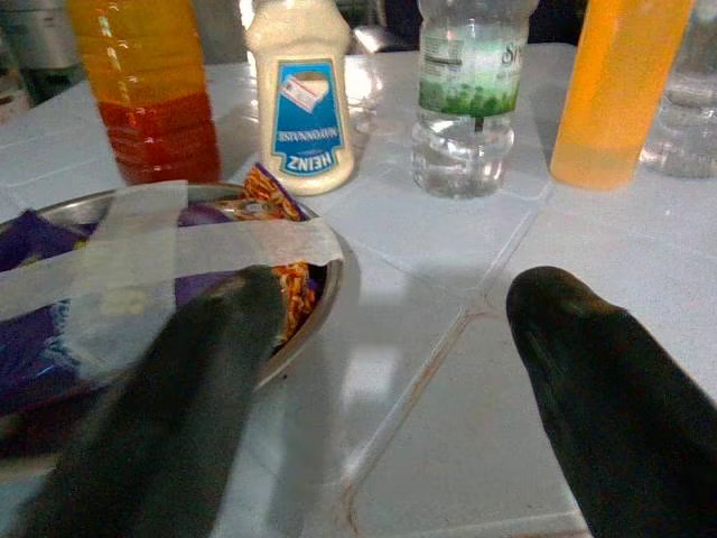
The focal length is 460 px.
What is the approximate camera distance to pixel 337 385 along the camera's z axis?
163 millimetres

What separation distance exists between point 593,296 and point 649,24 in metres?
0.222

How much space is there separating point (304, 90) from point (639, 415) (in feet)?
0.733

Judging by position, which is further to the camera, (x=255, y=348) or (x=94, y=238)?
(x=94, y=238)

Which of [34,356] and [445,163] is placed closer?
[34,356]

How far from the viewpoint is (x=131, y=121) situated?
0.242 metres

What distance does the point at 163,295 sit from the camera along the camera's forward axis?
145 millimetres

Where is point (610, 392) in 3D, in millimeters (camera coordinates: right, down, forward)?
(37, 19, 67)

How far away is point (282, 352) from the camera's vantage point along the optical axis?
0.143m

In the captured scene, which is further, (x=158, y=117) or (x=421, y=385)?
(x=158, y=117)

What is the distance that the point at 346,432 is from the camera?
148 mm

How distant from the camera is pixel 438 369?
169mm

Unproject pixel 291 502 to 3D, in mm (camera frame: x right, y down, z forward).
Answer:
(-19, 69, 129)

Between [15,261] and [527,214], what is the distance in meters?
0.245

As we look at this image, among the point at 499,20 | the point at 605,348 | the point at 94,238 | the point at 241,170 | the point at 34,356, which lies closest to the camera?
the point at 605,348

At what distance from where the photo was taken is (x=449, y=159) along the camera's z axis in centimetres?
27.7

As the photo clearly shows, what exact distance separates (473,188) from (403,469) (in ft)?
0.620

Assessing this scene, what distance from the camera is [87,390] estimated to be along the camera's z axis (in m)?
0.136

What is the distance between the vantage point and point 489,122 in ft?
0.830

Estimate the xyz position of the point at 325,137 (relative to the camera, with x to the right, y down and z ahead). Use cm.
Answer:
(-2.0, -7.4, 26.5)

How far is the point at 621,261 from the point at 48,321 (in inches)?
9.40

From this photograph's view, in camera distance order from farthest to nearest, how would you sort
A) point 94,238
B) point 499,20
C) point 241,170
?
point 241,170
point 499,20
point 94,238

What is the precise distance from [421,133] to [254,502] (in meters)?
0.224
